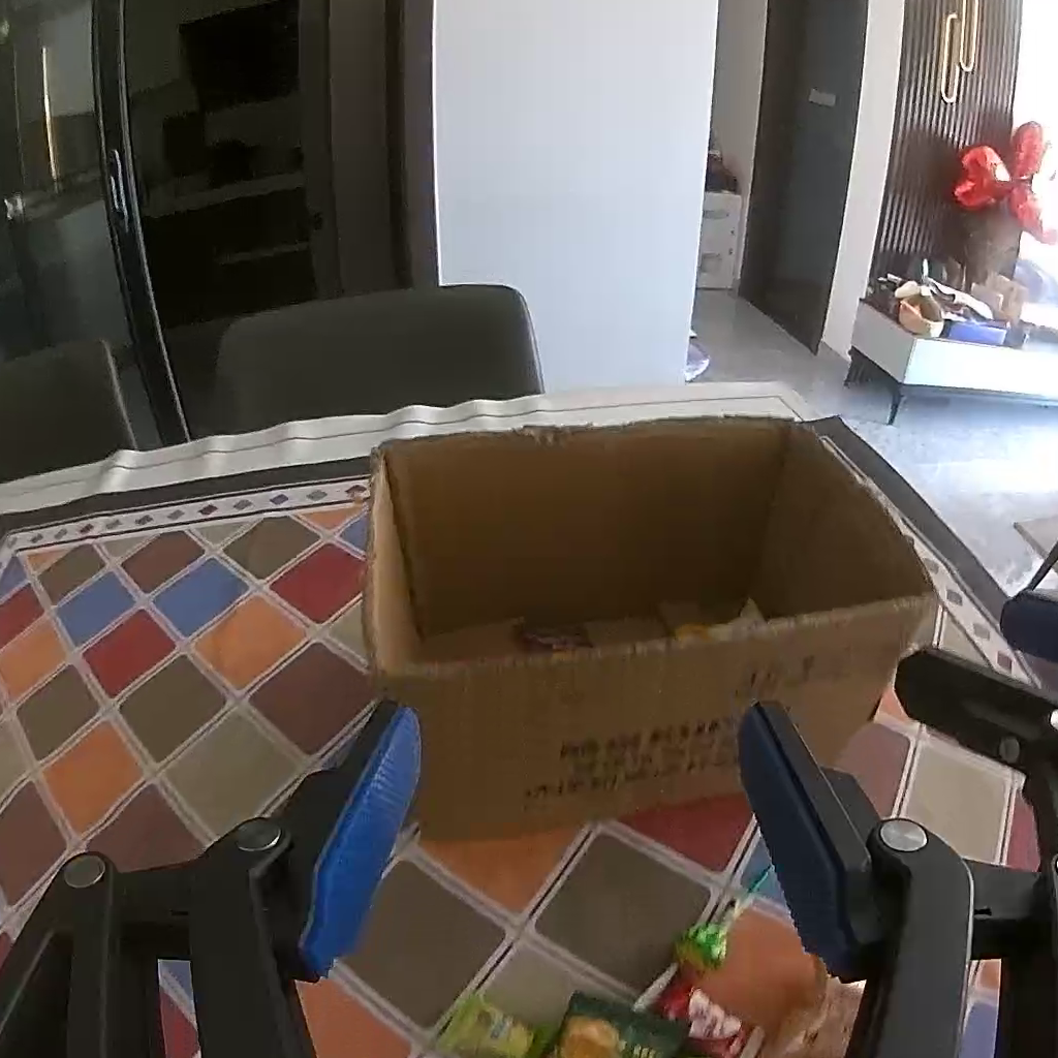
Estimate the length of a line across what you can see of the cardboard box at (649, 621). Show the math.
Physical size ≈ 19.3 cm
Edge pixels: (626, 427), (672, 801)
Apparent size = √((672 - 626)² + (801 - 427)²) = 377 px
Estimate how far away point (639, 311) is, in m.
1.427
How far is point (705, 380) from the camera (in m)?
2.482
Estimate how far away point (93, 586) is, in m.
0.429
